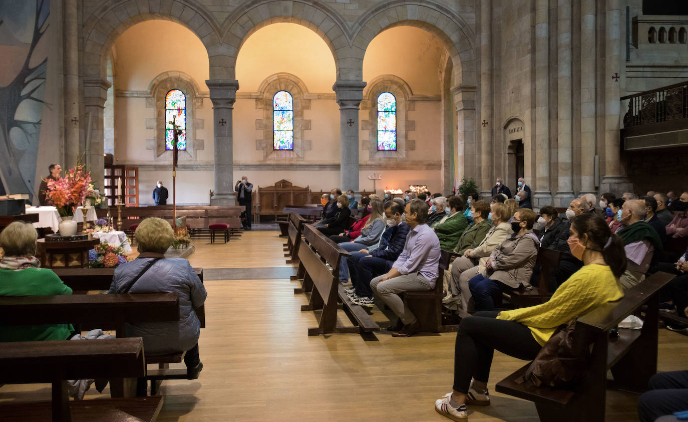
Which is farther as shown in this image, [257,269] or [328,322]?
[257,269]

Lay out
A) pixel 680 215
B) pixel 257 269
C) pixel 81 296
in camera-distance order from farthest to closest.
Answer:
pixel 257 269 → pixel 680 215 → pixel 81 296

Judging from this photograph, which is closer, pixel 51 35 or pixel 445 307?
pixel 445 307

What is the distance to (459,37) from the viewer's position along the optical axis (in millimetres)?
15242

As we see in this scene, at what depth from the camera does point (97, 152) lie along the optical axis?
14586mm

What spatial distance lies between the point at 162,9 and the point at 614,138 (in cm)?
1157

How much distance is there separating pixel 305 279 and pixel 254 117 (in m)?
14.4

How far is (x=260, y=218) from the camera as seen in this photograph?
19328 mm

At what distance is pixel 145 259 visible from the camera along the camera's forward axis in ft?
10.3

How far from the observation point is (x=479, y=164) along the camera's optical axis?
15.2 meters

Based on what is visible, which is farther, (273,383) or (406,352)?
(406,352)

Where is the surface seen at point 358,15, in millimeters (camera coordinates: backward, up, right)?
(-14961, 5350, 405)

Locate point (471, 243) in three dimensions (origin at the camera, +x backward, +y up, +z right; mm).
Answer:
(-5957, -353, 1397)

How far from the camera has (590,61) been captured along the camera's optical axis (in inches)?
465

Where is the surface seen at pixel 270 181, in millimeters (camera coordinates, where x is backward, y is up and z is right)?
(-19953, 1090, -2684)

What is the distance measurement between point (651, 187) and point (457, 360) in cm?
1078

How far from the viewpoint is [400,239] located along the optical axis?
5453 mm

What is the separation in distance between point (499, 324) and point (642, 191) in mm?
10533

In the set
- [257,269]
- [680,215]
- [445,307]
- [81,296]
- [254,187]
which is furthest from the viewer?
[254,187]

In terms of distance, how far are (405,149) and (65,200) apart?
49.9ft

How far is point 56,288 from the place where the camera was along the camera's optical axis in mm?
3104

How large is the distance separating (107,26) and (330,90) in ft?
27.1

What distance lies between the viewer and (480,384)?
323 cm
